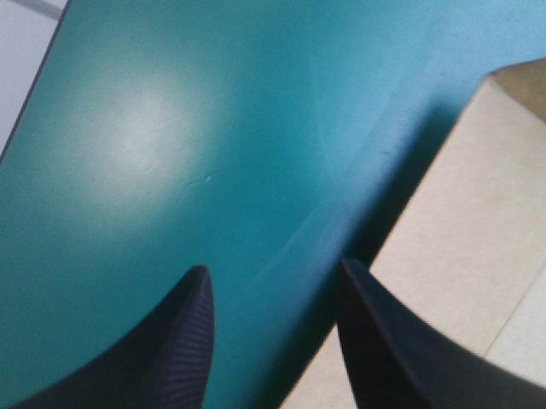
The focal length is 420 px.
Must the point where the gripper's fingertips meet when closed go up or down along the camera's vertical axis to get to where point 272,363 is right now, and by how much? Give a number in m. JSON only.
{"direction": "down", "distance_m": 0.083}

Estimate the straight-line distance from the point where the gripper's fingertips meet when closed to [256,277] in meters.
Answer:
0.148

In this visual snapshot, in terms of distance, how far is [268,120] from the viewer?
25.5cm

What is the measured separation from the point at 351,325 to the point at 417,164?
0.172m

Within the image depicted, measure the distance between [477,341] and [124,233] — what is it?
228 millimetres

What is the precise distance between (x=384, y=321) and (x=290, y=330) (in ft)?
0.635

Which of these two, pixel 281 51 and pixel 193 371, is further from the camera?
pixel 281 51

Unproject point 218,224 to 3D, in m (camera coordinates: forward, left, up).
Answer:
(0.263, 0.032, -0.026)

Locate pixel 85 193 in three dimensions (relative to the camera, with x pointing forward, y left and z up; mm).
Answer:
(267, 116, -7)

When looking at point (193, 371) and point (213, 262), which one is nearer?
point (193, 371)

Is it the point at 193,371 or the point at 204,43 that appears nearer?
the point at 193,371

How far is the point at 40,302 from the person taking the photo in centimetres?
27.6

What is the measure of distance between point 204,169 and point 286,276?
0.276 feet

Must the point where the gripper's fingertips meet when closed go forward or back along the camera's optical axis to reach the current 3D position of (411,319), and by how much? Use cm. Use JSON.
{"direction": "back", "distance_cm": 3.4}

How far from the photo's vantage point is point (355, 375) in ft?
0.331

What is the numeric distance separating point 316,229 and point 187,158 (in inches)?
3.58

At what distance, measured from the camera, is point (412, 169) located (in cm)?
25.2

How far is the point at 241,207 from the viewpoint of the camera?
0.261 meters

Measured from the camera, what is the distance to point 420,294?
259 millimetres

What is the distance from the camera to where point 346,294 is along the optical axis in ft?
0.344

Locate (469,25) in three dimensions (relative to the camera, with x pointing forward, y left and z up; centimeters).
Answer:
(24.2, -11.3, 9.0)

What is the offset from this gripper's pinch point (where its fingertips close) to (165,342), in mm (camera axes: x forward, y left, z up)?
(-41, 21, 2)

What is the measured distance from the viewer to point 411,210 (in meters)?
0.254

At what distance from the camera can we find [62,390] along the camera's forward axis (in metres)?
0.064

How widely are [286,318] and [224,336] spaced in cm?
4.1
